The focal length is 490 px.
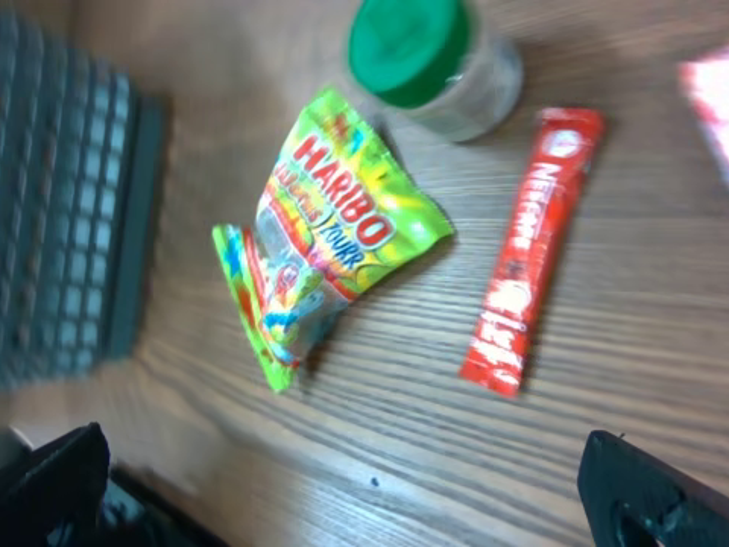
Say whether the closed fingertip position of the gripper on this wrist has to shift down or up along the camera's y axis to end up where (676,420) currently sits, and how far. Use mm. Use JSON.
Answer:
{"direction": "down", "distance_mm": 31}

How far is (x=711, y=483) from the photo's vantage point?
214mm

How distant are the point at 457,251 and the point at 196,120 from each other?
35.8 cm

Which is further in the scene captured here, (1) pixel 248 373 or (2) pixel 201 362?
(2) pixel 201 362

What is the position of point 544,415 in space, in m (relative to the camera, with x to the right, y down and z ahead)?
(0.094, 0.074, 0.261)

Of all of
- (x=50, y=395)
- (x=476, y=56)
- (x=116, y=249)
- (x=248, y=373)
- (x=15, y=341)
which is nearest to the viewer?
(x=476, y=56)

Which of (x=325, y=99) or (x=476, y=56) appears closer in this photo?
(x=476, y=56)

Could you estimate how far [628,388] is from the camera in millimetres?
238

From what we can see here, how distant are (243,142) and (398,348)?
0.859 feet

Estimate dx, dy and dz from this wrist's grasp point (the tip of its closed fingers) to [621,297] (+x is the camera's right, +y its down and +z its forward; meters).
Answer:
(0.130, -0.023, 0.150)

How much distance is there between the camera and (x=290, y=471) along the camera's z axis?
0.371 meters

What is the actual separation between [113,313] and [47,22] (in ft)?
2.140

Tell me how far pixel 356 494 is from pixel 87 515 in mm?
268

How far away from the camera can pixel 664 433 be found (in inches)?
8.95

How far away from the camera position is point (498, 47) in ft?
0.878

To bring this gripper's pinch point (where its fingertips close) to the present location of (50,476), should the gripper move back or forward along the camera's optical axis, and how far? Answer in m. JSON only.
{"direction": "back", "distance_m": 0.019}

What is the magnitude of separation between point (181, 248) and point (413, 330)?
301mm

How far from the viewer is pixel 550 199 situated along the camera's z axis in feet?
0.860

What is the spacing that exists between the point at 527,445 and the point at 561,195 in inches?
5.24

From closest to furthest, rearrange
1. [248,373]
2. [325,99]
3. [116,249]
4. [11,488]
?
[11,488] → [325,99] → [248,373] → [116,249]

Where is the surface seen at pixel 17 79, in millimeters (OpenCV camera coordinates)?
(-326, -182, 445)

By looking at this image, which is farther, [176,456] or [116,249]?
[116,249]

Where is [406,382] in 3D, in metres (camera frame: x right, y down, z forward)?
(0.026, 0.069, 0.316)

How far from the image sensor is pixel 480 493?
27.7cm

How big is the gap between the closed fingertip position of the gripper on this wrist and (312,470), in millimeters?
286

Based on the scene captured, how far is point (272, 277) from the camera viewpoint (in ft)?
1.171

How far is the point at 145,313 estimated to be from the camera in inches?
21.36
